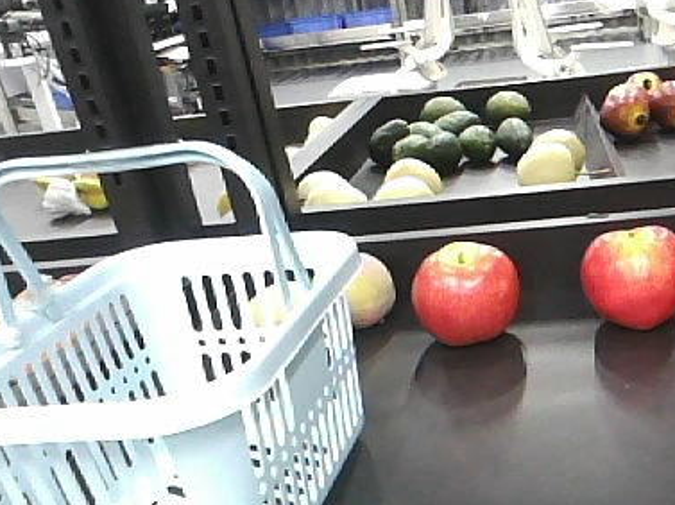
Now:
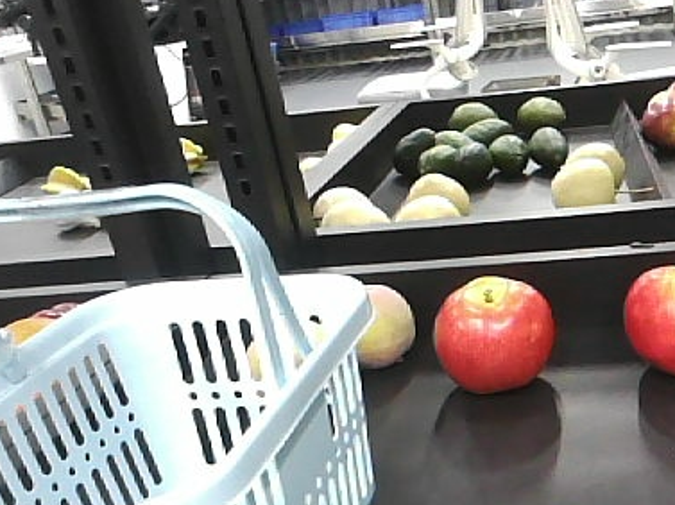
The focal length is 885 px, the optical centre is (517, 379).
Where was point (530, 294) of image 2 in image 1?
[498, 256]
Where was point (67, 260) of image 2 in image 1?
[65, 239]
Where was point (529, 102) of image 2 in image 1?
[496, 96]
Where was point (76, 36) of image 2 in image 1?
[82, 30]
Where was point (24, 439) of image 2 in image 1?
[63, 371]
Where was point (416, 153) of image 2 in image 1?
[390, 142]
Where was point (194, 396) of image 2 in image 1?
[202, 343]
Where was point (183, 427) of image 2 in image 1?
[193, 370]
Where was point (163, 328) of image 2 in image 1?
[176, 282]
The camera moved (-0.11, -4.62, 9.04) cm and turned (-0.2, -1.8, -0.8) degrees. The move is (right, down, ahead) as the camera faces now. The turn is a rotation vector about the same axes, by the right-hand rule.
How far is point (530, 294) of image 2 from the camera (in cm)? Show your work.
In image 1: (498, 256)
Lens distortion: small
Without the rotation = (498, 256) rotated by (0.2, 1.8, 0.8) degrees = (528, 253)
Shift in y = 253 − 294 = -41 px
Pixels from centre = 253 − 379 = -126 px
Depth = (focal length × move down − pixels from centre × move ahead) / shift = (885 × (-4.62) − (-126) × 9.04) / (-41) = (-4088.7 − (-1139.04)) / (-41) = -2949.66 / (-41) = 71.9 cm
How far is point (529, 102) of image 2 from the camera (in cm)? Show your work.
In image 1: (496, 96)
Lens distortion: small
Without the rotation = (496, 96) rotated by (0.2, 1.8, 0.8) degrees = (528, 93)
Shift in y = 93 − 102 = -9 px, too small to triangulate
Depth by eye ≈ 148.4 cm
